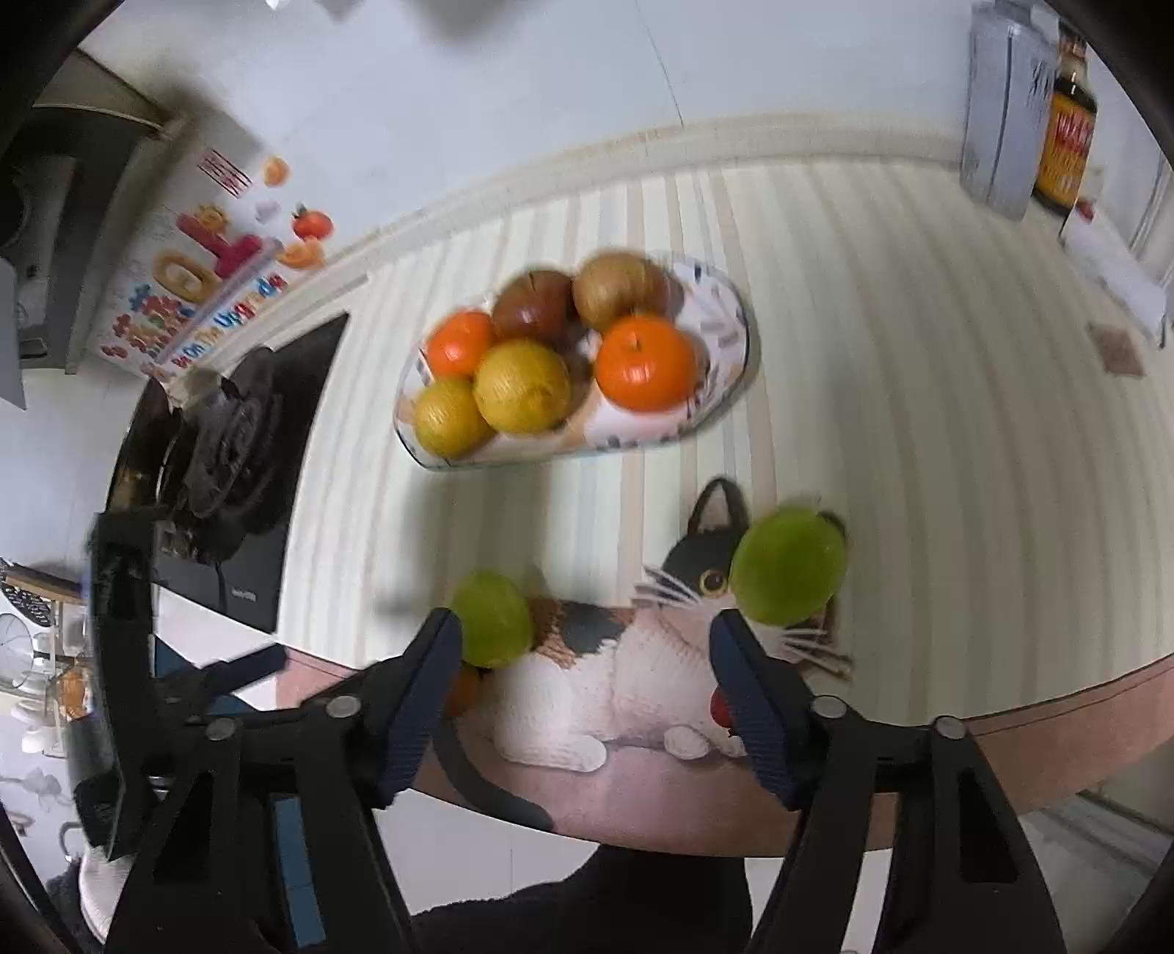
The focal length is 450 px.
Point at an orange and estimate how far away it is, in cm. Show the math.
Pixel: (646, 365)
Edge pixels: (595, 362), (696, 362)
Size in the image = 696 - 595 = 101 px
Physical size ≈ 5.9 cm
Distance = focal length * physical size / size in the image = 450 * 5.9 / 101 = 26.3 cm
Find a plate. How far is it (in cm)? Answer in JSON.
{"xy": [711, 312], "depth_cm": 28.2}
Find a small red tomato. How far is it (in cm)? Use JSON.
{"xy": [312, 223], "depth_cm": 41.4}
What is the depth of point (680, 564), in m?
0.260
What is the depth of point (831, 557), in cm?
19.0
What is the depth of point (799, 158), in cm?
31.0
